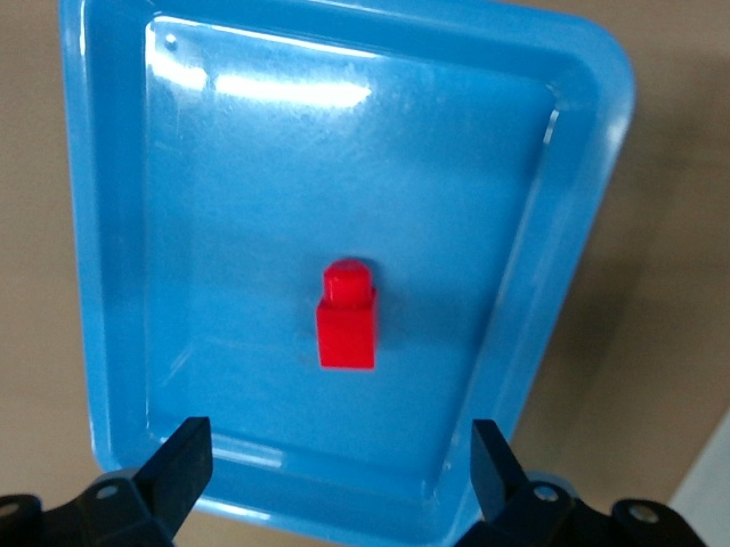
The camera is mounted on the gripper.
Prompt: How far does the hand have to reach forward to get level with the blue tray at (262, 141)? Reply in plain English.
Response: 87 millimeters in the pointing direction.

Prompt: For alignment with the blue tray, would you move the gripper left or right? Reply in plain English.
Response: My answer: left.

Prompt: How far apart are the jaw tips and the red block? Reply in plain English.
Response: Something like 91 millimeters.

Prompt: wrist camera: gripper needs up or down to point at the blue tray? Reply in plain English.
Response: Up, in its own frame.

